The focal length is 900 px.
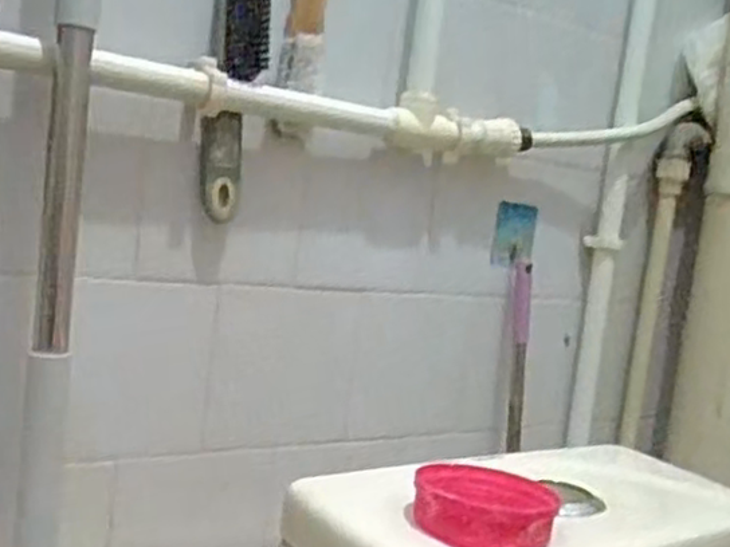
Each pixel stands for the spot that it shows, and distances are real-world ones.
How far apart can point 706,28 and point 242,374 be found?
71.0 centimetres

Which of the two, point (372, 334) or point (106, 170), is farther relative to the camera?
point (372, 334)

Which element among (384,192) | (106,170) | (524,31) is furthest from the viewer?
(524,31)

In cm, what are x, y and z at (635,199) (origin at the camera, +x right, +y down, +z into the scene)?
(32.6, -9.0, 107.9)

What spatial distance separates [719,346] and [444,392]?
35.0 cm

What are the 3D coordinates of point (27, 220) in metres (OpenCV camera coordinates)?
(-0.250, -0.039, 0.679)

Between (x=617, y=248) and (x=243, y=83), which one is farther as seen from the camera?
(x=617, y=248)

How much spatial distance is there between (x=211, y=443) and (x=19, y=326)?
204mm

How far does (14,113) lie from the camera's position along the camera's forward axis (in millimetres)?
661

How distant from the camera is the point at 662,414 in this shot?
112.6cm

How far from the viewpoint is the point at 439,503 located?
0.55 m

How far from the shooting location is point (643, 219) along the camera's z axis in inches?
42.65

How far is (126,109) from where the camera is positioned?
2.321 feet

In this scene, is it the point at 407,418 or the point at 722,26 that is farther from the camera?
the point at 722,26

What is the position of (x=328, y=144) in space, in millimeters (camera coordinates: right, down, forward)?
(-33, -117, 820)

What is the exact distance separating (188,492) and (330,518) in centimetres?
26.5

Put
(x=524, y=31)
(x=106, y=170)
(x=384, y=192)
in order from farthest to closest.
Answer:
(x=524, y=31) > (x=384, y=192) > (x=106, y=170)

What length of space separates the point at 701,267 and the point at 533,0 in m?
0.38

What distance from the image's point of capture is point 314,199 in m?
0.83

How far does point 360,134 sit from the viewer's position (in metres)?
0.83

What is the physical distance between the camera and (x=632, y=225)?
1.06 metres

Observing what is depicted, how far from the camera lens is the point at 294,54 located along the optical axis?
0.77 meters

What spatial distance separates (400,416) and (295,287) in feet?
0.60
